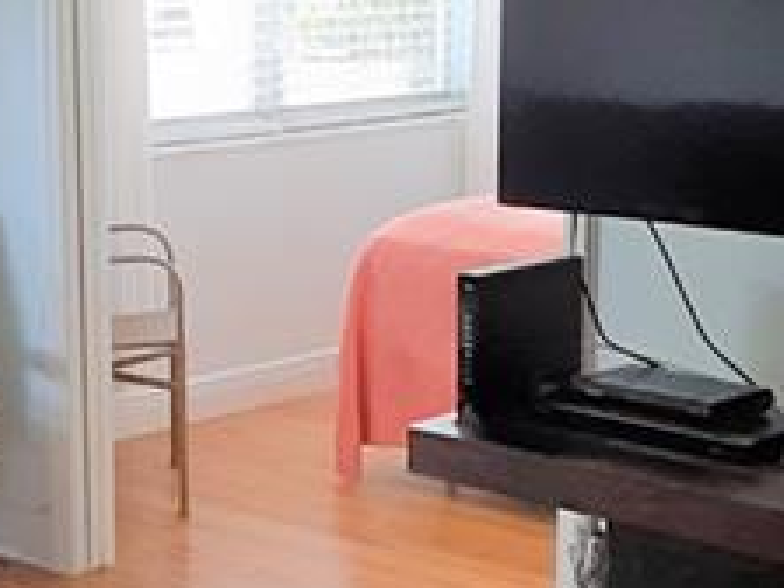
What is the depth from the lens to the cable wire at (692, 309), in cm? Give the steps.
Edge pixels: (647, 221), (755, 387)
Actual size across the view ≈ 34.2 cm
Size in pixels = √((755 − 647)² + (387 − 221)²) = 198 px
Focal length ≈ 2090 px
Depth = focal length × actual size / size in pixels = 2090 × 34.2 / 198 = 361.0 cm
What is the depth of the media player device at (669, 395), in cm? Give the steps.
Edge pixels: (574, 379), (773, 408)
Actual size across the view ≈ 34.0 cm
Size in pixels = √((773 − 574)² + (408 − 379)²) = 201 px
Depth = focal length × actual size / size in pixels = 2090 × 34.0 / 201 = 353.5 cm
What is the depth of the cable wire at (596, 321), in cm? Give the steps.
Edge pixels: (574, 261), (655, 369)
Actual size across the view ≈ 23.9 cm
Size in pixels = √((655 − 574)² + (369 − 261)²) = 135 px
Depth = focal length × actual size / size in pixels = 2090 × 23.9 / 135 = 370.0 cm
